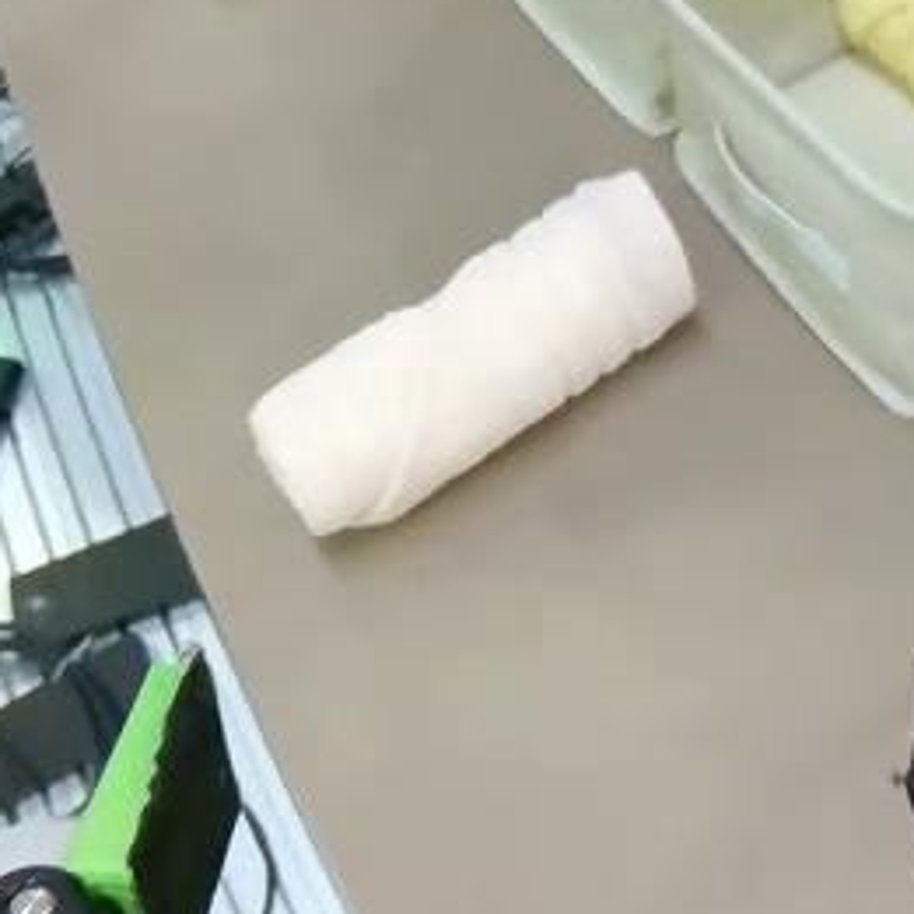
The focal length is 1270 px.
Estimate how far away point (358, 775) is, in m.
0.546
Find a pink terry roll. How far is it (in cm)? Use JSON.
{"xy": [376, 425], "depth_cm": 56.1}
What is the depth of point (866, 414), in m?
0.590
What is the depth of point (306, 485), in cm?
55.6
